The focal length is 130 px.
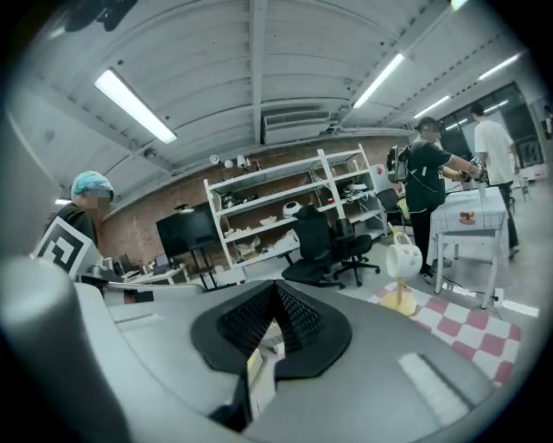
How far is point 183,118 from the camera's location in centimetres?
137.4

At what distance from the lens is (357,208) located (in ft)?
9.07

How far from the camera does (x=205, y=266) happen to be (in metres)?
2.26

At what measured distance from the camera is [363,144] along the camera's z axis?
2.96m

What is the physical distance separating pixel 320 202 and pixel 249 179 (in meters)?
1.49

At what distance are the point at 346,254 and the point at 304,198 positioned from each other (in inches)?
58.99

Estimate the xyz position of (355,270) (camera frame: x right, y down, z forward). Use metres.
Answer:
(1.054, 0.718, 1.511)

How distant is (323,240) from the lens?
1.50m

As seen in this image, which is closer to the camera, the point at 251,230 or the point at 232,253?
the point at 251,230

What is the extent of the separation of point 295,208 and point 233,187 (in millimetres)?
1115

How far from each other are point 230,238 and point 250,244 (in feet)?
1.08

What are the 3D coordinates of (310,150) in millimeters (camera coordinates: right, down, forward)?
(781, -1526, 2751)

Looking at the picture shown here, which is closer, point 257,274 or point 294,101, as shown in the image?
point 294,101

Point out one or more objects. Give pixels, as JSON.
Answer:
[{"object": "white mug", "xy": [403, 259]}]

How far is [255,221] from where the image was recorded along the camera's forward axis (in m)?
2.52

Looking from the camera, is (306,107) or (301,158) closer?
(306,107)

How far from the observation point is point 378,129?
2595 mm

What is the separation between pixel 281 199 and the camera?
255.5cm
